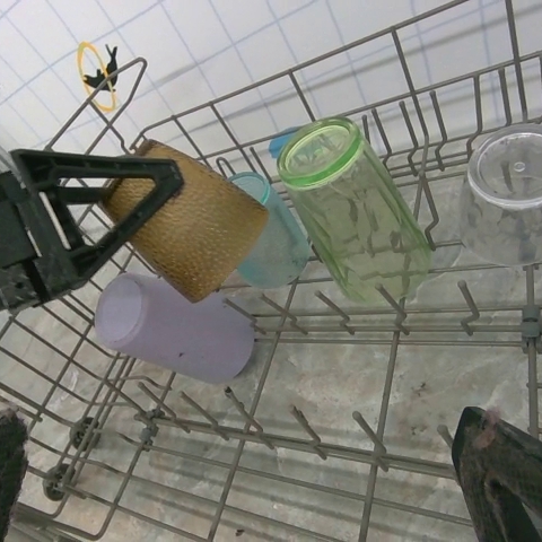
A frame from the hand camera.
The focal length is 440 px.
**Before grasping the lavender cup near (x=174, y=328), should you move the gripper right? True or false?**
False.

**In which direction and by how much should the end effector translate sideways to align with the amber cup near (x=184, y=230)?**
Roughly 28 millimeters left.

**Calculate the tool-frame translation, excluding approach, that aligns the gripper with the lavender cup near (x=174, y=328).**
Move the gripper 47 millimeters left and 118 millimeters down.

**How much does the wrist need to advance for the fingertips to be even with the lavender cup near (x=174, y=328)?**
Close to 221 millimeters.

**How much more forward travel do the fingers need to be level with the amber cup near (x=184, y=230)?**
151 millimeters from the fingertips.

